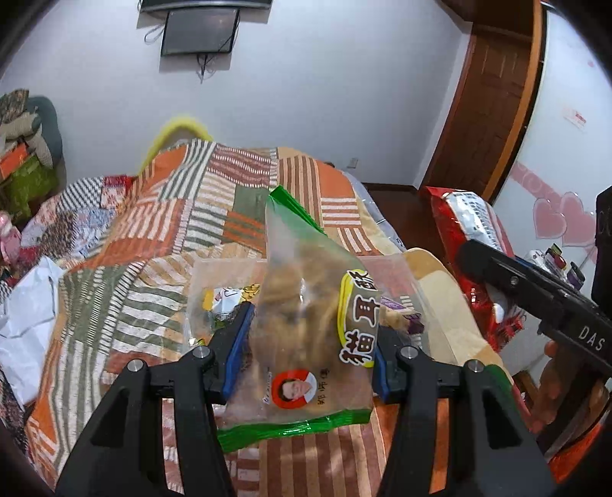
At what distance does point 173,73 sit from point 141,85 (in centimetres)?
19.9

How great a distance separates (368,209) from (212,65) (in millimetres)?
1176

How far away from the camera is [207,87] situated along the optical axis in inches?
40.38

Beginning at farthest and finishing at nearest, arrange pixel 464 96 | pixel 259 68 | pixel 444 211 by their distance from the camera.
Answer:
pixel 464 96
pixel 259 68
pixel 444 211

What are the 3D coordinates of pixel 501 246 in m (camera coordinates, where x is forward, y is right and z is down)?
(0.112, 0.124, -0.001)

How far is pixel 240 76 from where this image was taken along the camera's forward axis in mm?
1055

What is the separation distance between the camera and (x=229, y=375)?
62 millimetres

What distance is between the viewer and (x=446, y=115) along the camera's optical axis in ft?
5.422

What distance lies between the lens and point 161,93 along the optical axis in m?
0.922

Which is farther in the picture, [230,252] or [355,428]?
[230,252]

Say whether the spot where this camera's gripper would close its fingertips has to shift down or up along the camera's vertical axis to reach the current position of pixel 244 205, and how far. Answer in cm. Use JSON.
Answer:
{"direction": "up", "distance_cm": 13.1}

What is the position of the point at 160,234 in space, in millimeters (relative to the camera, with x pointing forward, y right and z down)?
(392, -282, -24)

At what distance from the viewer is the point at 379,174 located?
199.3 cm

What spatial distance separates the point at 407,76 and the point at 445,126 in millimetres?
652

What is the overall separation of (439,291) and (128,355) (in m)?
0.447

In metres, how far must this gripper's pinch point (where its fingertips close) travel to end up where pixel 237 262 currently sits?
0.137

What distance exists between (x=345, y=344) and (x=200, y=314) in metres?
0.171

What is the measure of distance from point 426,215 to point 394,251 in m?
1.731

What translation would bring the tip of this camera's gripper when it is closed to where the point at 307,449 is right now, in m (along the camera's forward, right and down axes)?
(0.033, 0.001, 0.161)

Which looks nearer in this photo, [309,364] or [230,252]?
[309,364]

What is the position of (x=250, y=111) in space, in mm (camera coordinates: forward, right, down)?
(1234, -343, -830)

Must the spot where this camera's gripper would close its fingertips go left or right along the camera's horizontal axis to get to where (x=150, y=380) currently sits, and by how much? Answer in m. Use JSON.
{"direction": "left", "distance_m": 0.053}

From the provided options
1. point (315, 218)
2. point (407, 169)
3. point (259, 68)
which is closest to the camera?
point (315, 218)

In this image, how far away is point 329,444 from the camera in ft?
0.557

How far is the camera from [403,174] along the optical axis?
2.110 m

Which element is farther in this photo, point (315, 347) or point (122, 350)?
point (122, 350)

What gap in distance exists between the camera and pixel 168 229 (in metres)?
0.404
